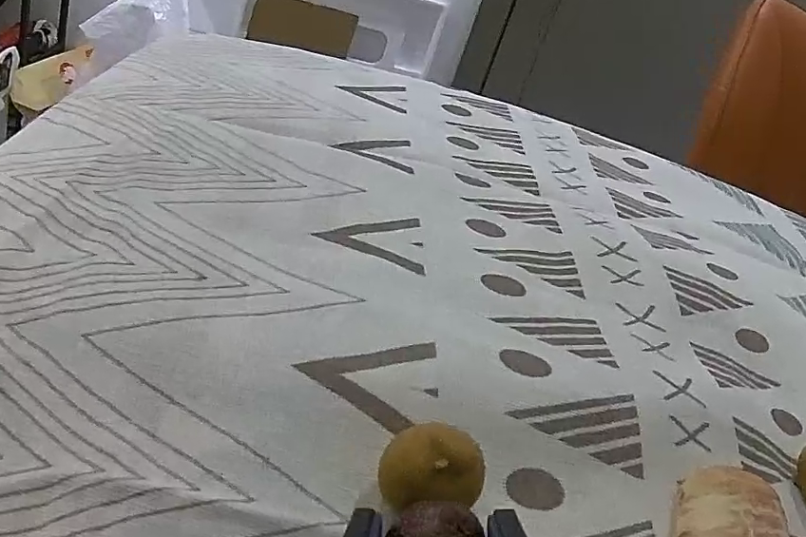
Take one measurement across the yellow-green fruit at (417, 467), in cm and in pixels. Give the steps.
Real span ≈ 2.7 cm
Edges: (377, 471), (484, 461)
Span in the image = √((484 - 377)² + (471 - 461)²) = 107 px
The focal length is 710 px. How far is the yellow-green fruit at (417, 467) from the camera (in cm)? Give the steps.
Distance = focal length × real span / span in the image = 710 × 2.7 / 107 = 17.9 cm
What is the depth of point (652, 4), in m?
1.47
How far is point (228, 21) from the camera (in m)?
1.50
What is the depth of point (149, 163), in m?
0.27
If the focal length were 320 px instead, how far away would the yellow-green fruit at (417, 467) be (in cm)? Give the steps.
Distance = focal length × real span / span in the image = 320 × 2.7 / 107 = 8.1 cm
